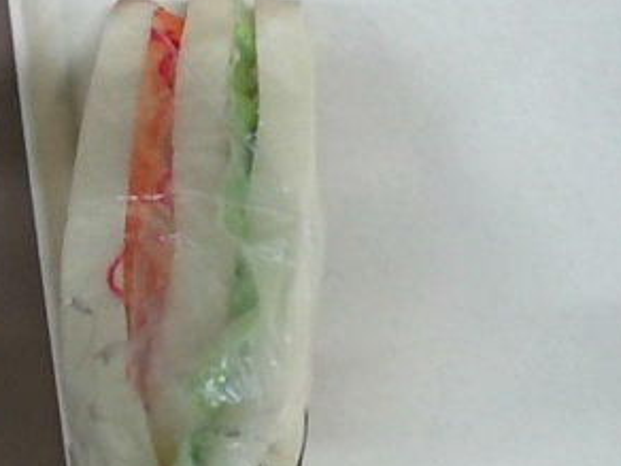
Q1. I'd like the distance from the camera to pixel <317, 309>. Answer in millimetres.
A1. 238

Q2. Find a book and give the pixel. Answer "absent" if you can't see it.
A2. absent

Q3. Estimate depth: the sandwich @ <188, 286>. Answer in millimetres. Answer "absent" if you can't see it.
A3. 127

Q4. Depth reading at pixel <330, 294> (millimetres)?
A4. 237

